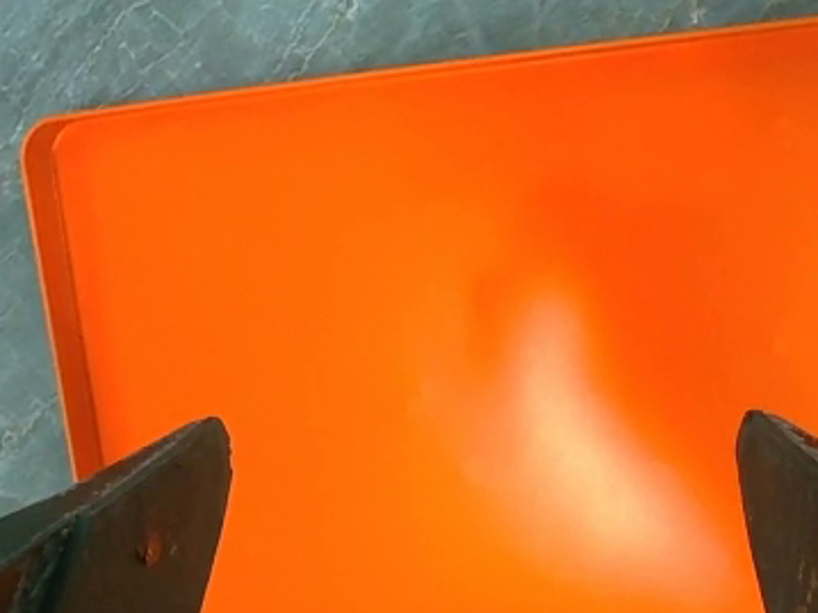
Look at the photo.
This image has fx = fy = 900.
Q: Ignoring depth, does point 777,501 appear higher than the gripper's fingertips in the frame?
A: No.
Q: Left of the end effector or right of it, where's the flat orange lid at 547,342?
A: For the flat orange lid at 547,342, it's right.
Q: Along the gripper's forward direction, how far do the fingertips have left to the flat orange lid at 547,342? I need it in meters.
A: 0.096 m ahead.
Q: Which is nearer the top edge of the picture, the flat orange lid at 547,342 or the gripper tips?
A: The flat orange lid at 547,342 is nearer the top of the picture than the gripper tips.
